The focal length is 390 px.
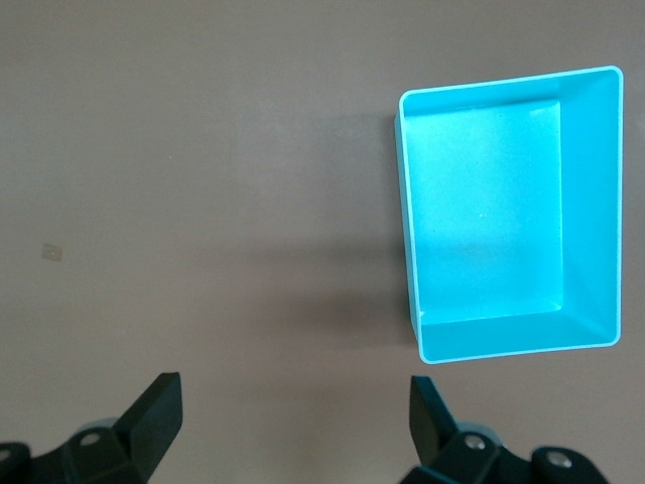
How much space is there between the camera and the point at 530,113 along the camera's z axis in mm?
514

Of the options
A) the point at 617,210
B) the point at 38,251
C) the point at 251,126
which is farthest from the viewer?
the point at 38,251

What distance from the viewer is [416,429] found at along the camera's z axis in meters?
0.136

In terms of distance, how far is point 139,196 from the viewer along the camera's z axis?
54.8cm

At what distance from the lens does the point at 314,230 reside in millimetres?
549

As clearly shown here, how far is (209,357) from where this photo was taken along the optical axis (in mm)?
584

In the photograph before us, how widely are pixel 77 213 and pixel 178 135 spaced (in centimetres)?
18.8

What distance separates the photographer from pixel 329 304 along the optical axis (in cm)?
56.5

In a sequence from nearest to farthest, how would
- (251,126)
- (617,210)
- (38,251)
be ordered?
1. (617,210)
2. (251,126)
3. (38,251)

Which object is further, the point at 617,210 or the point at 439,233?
the point at 439,233

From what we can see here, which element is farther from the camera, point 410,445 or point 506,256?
point 410,445

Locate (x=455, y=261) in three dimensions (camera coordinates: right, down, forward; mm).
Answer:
(183, 26, 550)

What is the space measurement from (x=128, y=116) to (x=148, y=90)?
0.150 ft

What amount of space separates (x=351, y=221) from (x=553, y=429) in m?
0.444

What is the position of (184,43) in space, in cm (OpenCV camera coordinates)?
(-18.6, -26.5, 51.4)

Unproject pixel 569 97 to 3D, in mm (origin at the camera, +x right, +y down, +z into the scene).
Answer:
(309, -185, 488)

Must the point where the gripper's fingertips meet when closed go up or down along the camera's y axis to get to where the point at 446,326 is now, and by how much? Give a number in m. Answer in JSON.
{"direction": "down", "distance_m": 0.058}

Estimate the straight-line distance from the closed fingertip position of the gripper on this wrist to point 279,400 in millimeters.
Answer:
468

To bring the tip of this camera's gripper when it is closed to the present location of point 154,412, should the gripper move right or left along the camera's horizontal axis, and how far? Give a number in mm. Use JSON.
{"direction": "left", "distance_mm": 45}

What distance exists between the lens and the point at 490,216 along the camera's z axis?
0.538 meters

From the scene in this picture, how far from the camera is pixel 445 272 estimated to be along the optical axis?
1.814 ft

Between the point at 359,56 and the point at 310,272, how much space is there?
11.75 inches

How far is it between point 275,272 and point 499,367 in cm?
35.8

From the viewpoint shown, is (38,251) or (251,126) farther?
(38,251)

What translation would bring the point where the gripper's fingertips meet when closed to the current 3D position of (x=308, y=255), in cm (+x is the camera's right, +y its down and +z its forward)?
(-1.2, -4.3, 39.1)

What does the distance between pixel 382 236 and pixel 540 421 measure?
37.6 centimetres

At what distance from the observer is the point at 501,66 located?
50.8 cm
